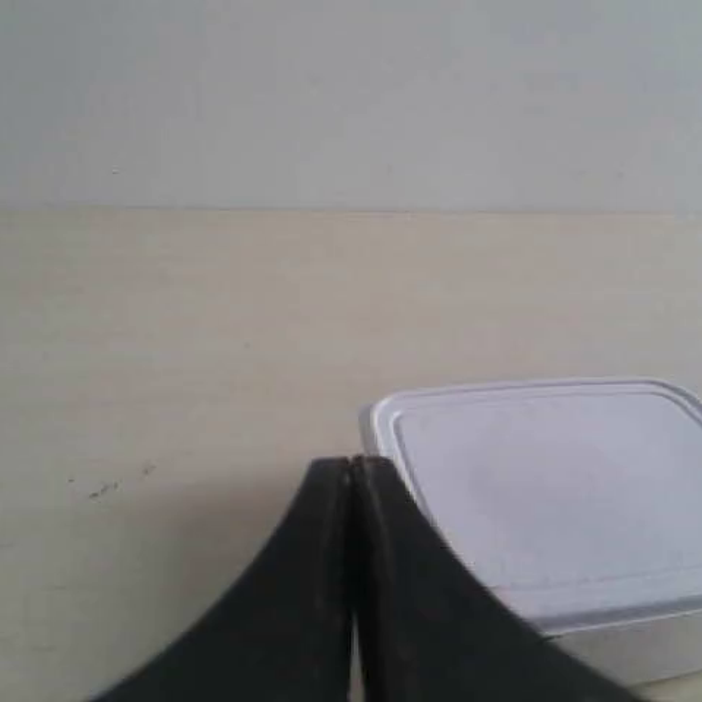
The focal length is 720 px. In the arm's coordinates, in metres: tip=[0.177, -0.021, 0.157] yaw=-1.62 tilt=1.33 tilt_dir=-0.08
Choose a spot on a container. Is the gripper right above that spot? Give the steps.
Container: pixel (595, 505)
Spot straight below the gripper: below the image
Gap right in the image: about 0.119 m
Gap up in the image: about 0.124 m
Image right, in the arm's axes = (cos(yaw), sin(yaw)) = (cos(-1.62), sin(-1.62)) = (-0.049, -0.999)
Image up, in the arm's axes = (-sin(yaw), cos(yaw)) = (0.999, -0.049)
Move = gap right * image right + gap up * image up = 0.119 * (-0.049, -0.999) + 0.124 * (0.999, -0.049) = (0.118, -0.125) m
Target = tip + move = (0.177, -0.021) + (0.118, -0.125) = (0.295, -0.146) m
Length of the move = sqrt(0.118^2 + (-0.125)^2) = 0.172 m
Lined up (within 0.02 m)? 0.172 >= 0.02, so no
